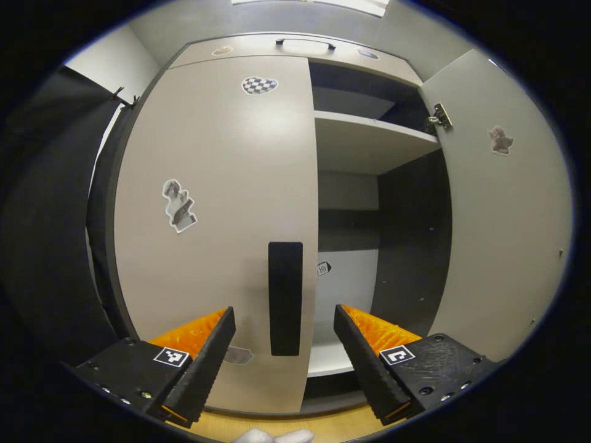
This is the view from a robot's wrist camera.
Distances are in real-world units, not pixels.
measured distance the spot at (290, 175) to the spot at (219, 327)	17.9 centimetres
measured distance the spot at (358, 84) to the spot at (395, 176)	25.5 centimetres
measured distance the spot at (330, 234) to the spot at (426, 309)	31.7 centimetres
estimated depth of the spot at (330, 234)	51.0 centimetres
larger camera distance the spot at (290, 175) or the spot at (358, 84)	the spot at (358, 84)
the spot at (120, 239) observed depth	17.3 centimetres
distance from camera to the spot at (395, 176)	42.0 centimetres
